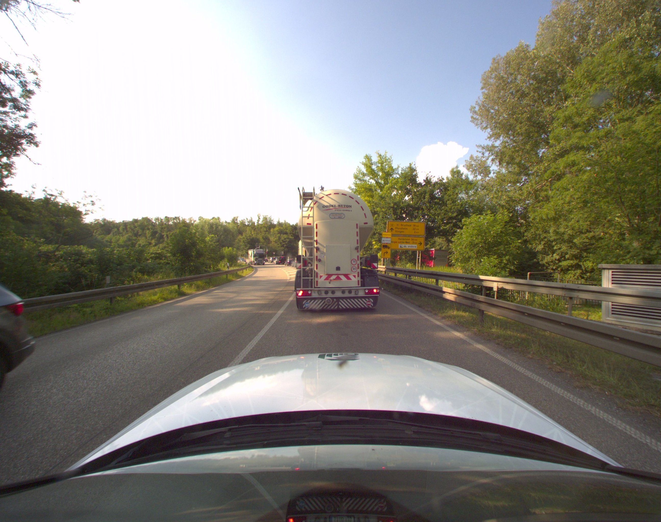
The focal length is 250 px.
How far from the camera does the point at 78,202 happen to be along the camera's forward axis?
1755 centimetres

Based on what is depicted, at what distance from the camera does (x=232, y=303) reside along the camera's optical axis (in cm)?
907

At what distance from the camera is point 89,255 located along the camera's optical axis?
19844 mm

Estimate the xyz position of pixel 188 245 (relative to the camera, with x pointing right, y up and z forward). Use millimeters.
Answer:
(-10816, 1029, 18281)

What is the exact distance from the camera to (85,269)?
18.3 m

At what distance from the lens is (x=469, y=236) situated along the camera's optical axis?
1480cm

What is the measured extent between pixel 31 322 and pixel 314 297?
5205mm

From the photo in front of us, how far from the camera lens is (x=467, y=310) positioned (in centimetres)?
733

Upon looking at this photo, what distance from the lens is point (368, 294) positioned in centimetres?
720

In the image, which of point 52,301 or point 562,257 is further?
point 562,257

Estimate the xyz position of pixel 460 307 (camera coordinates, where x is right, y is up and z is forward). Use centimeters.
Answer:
(381, -145, 752)

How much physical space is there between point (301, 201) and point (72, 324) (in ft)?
19.0

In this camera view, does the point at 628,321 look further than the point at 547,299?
No

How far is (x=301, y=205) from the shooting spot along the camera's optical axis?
790cm

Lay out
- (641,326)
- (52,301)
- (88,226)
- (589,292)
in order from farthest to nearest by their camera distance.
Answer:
(88,226) → (641,326) → (589,292) → (52,301)

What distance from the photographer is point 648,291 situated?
6.10m

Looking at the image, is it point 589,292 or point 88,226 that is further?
point 88,226

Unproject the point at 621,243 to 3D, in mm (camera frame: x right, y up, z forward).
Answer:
(9675, 554, 8357)

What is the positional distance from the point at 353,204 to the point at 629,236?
9.03 meters

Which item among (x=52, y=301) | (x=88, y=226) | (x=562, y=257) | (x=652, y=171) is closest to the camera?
(x=52, y=301)

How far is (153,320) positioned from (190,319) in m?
1.03

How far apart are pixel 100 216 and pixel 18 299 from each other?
21204mm

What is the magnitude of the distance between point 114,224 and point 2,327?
2105 centimetres
